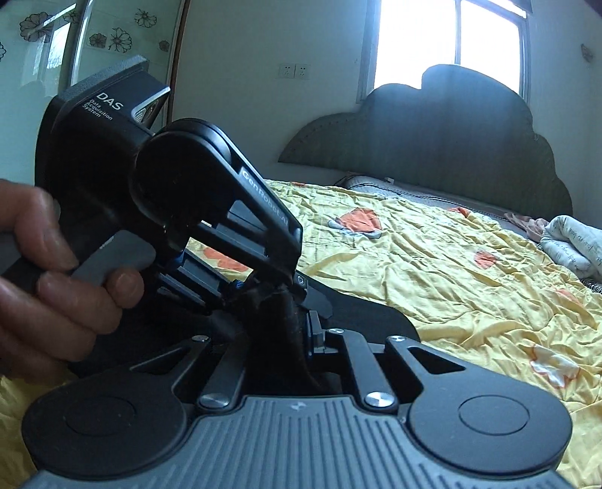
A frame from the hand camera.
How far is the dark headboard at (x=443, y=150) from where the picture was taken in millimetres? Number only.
1334

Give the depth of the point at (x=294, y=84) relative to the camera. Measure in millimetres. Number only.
1365

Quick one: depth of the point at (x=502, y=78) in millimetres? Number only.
1157

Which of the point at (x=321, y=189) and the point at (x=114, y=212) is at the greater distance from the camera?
point at (x=321, y=189)

